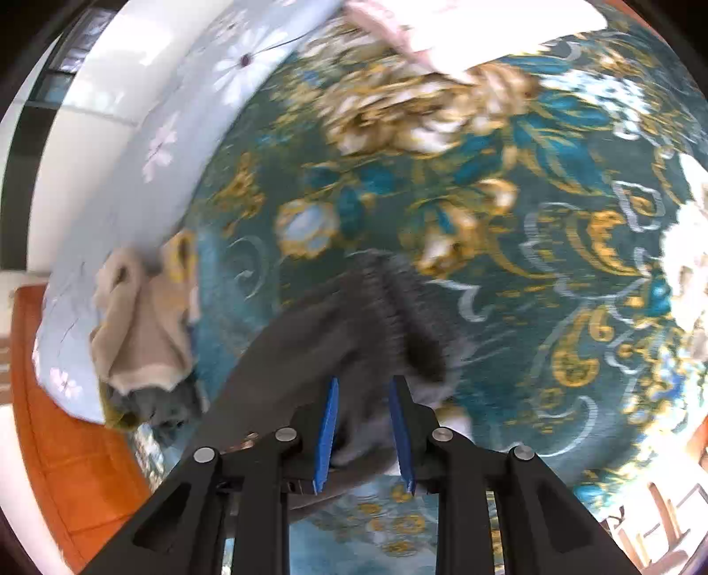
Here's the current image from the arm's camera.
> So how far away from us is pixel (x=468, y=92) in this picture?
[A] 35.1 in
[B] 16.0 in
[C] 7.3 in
C
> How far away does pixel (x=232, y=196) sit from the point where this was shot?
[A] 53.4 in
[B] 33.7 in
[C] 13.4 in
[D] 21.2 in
C
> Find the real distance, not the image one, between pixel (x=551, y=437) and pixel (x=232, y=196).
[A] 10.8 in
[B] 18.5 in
B
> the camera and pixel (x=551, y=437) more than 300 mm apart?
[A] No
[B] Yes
A
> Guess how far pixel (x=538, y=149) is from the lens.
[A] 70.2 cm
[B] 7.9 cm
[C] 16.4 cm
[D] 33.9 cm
C
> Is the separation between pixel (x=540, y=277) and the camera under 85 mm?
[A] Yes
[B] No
B
